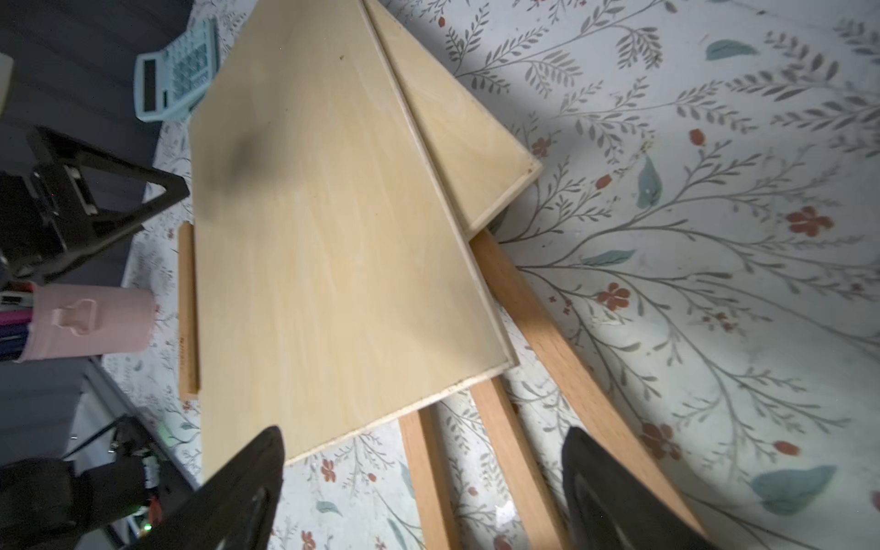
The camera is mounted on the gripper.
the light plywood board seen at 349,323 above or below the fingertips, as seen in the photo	above
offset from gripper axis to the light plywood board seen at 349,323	5.1 centimetres left and 3.1 centimetres down
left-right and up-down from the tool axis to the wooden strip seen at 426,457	0.1 centimetres left and 11.2 centimetres down
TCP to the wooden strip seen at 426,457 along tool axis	7.2 centimetres
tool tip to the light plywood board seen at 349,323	11.8 centimetres
